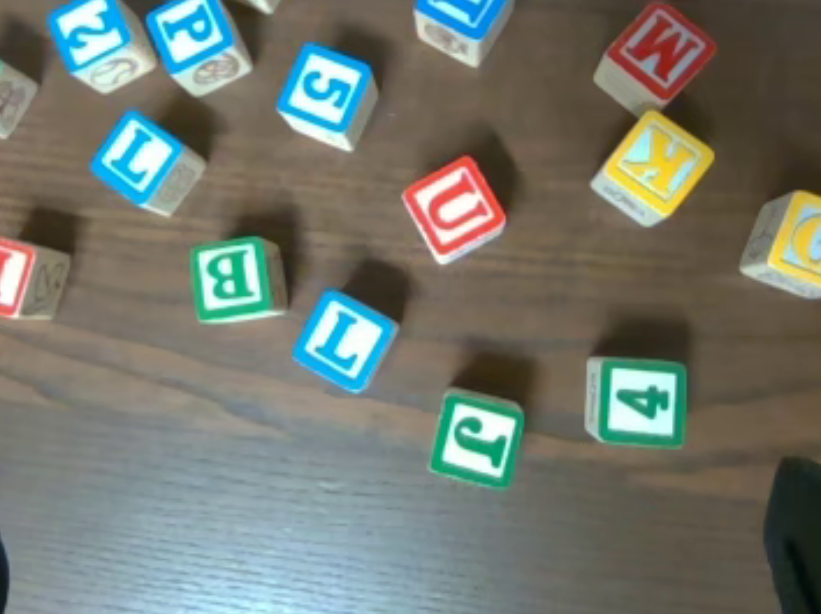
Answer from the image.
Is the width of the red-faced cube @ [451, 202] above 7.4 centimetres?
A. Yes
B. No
B.

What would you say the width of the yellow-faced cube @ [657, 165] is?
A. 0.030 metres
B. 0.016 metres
A.

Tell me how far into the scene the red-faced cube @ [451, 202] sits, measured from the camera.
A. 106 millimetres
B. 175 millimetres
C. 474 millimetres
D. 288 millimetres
D.

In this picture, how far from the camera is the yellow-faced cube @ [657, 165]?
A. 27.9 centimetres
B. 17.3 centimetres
A.

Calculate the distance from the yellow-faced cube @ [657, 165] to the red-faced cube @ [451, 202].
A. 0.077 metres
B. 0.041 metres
A.

